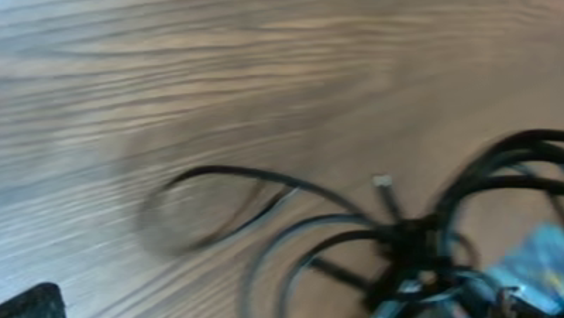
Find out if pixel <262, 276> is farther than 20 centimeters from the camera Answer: yes
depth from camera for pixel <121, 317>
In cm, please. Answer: Around 32.6 centimeters.
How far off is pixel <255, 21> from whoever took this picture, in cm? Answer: Roughly 33.1 centimeters from the viewpoint.
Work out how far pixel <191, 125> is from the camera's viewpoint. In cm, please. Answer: The depth is 32.0 centimeters.
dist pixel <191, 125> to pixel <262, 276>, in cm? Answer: Approximately 16.3 centimeters.
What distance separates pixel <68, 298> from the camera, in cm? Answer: 29.6 centimeters.
